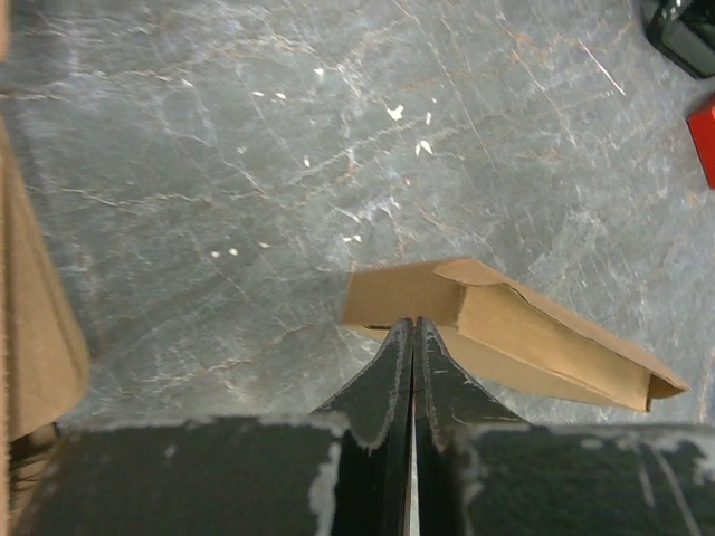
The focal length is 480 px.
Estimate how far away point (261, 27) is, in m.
0.221
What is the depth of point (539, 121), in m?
0.338
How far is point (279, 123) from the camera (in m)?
0.221
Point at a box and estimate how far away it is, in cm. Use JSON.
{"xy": [522, 343], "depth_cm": 18.5}
